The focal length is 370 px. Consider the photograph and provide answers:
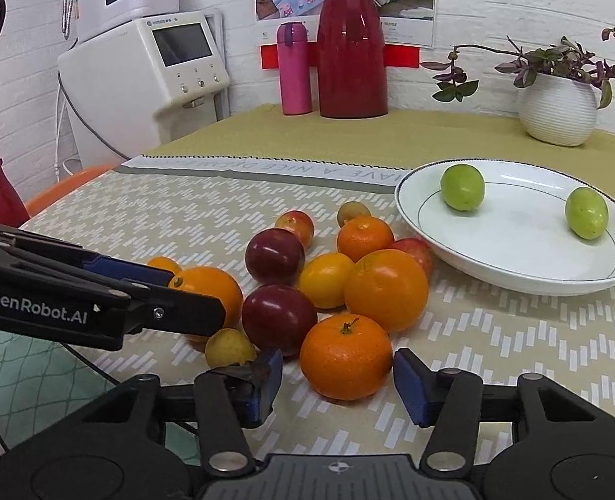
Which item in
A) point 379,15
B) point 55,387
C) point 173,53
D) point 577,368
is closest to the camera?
point 577,368

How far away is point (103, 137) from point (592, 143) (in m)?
1.097

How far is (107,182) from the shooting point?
49.7 centimetres

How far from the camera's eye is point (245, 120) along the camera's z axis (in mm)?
734

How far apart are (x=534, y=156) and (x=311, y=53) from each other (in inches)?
19.55

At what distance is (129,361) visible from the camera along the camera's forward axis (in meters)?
0.195

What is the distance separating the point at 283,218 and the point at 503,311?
16.1 centimetres

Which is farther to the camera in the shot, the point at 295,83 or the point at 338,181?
the point at 295,83

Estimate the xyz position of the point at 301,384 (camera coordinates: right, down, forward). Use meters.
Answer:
(-0.004, 0.065, 0.171)

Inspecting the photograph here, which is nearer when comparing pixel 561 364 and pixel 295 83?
pixel 561 364

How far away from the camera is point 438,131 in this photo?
1.802ft

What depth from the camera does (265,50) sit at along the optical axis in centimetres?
76.9

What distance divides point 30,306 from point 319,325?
120 millimetres

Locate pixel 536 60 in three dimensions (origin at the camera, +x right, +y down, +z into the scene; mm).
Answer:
(315, -275, 401)

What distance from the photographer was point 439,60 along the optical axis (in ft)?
2.095

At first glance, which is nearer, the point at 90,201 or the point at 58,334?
the point at 58,334

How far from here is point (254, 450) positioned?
5.63 inches

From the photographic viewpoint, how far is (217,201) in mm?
373

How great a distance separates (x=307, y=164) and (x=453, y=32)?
45.5 centimetres

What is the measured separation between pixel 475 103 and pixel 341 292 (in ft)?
2.087

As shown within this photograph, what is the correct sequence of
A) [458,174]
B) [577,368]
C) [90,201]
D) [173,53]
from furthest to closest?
[173,53] > [90,201] > [458,174] > [577,368]

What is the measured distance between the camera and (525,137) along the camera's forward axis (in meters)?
0.516

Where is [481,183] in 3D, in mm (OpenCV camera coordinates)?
(138, -55, 269)
